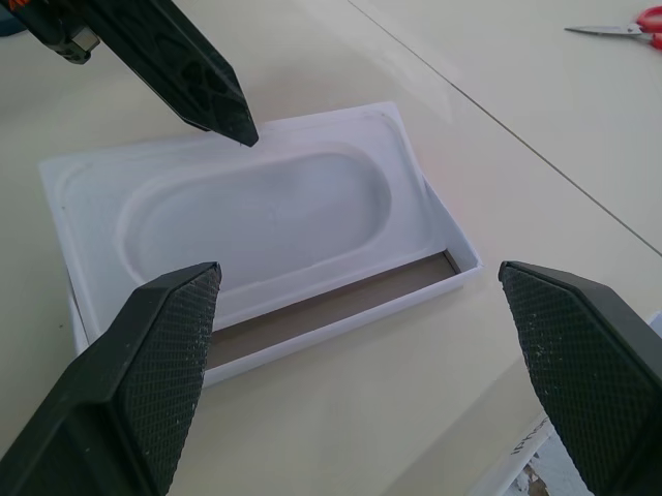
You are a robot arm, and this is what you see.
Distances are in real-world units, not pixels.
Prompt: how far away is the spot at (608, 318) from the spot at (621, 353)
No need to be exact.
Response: 7 mm

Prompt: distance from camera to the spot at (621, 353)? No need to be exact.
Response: 61 mm

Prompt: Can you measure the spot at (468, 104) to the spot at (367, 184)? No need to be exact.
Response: 154 mm

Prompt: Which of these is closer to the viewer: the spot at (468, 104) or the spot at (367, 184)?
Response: the spot at (367, 184)

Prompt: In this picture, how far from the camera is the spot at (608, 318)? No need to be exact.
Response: 65 mm

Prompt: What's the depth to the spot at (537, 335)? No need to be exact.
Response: 84 mm

